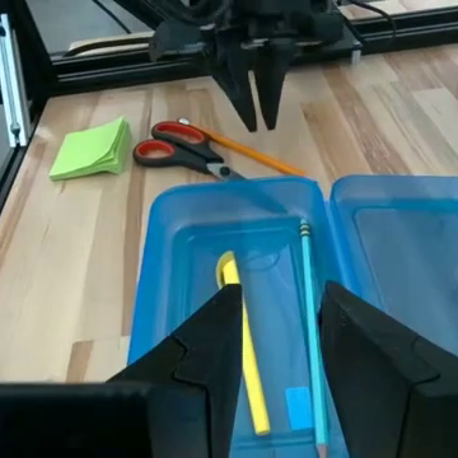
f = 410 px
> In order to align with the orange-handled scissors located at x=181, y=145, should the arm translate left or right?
Left for the orange-handled scissors located at x=181, y=145.
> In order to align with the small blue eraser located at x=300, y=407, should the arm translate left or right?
Right for the small blue eraser located at x=300, y=407.
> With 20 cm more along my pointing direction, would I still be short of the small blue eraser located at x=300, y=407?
No.
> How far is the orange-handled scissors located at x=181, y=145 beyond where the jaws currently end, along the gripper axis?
About 34.3 cm along the axis.
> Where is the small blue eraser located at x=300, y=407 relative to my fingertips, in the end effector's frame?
Move the gripper 2.4 cm to the right, 13.4 cm down and 10.3 cm forward.
